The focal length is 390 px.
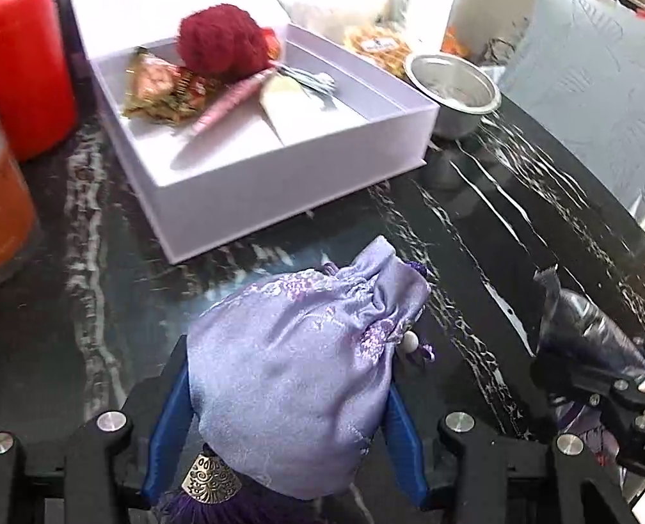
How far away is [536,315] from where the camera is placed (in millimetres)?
237

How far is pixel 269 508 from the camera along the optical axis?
0.149 m

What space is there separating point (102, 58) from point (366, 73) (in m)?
0.248

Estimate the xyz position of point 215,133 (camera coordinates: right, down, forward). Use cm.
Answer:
(-8.9, -10.9, 31.0)

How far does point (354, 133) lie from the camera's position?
245 mm

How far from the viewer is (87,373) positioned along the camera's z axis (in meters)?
0.173

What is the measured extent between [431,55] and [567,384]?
1.106 feet

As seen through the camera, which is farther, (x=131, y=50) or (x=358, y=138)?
(x=131, y=50)

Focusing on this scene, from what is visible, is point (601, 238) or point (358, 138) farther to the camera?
point (601, 238)

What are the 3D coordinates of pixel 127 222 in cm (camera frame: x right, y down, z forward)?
(-13.1, -2.6, 24.1)

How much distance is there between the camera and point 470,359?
21.1 cm

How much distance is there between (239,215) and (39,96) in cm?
21.1

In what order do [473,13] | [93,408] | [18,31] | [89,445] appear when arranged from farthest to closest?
[473,13] > [18,31] > [93,408] > [89,445]

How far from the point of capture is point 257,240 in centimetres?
24.6

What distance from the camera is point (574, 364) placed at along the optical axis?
0.144 meters

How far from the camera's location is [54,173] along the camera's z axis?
262 mm

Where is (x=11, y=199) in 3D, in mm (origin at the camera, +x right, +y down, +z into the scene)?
(-186, -36, 180)

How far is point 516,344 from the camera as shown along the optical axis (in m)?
0.221

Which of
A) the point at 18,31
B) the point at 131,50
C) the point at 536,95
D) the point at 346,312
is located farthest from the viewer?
the point at 536,95

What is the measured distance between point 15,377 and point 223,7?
0.312m

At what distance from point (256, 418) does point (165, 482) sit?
0.089ft

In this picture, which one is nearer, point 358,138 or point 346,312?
point 346,312

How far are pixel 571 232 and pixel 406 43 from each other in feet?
0.880
